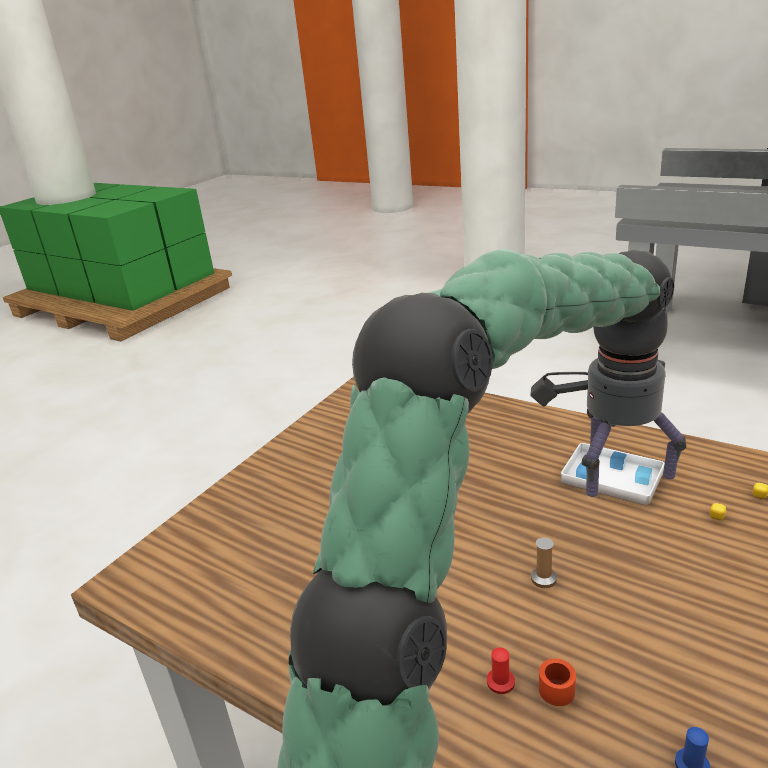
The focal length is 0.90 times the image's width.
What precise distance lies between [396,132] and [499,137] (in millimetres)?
2424

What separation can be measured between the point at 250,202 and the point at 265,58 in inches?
72.48

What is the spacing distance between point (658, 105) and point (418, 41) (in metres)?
2.385

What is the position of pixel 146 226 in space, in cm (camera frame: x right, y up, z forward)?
(-151.8, 100.7, 442.4)

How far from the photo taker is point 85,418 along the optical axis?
353.4cm

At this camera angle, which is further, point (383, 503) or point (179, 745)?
point (179, 745)

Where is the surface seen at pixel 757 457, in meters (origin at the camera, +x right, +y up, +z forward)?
(0.794, -0.156, 1.470)

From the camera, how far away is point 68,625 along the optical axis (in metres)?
2.284

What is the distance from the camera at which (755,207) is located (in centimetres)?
290.8

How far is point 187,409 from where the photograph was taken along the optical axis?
11.548 feet

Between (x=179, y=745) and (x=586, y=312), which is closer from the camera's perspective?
(x=586, y=312)

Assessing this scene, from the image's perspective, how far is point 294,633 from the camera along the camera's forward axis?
44.5 centimetres

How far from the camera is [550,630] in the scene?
111.9 centimetres

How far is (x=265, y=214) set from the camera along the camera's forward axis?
6.989 metres

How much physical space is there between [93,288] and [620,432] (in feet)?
12.957

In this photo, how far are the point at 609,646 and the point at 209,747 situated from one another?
915 millimetres

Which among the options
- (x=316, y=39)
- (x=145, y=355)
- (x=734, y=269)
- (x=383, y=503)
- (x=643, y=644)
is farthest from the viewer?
(x=316, y=39)

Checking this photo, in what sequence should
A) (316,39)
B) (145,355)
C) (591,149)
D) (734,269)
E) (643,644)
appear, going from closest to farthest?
1. (643,644)
2. (145,355)
3. (734,269)
4. (591,149)
5. (316,39)

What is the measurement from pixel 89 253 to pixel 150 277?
15.64 inches

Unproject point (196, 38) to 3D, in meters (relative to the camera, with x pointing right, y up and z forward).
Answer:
(-2.252, 4.149, 8.311)

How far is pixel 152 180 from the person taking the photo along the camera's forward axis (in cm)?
815.8

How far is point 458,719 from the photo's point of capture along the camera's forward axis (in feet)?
3.263
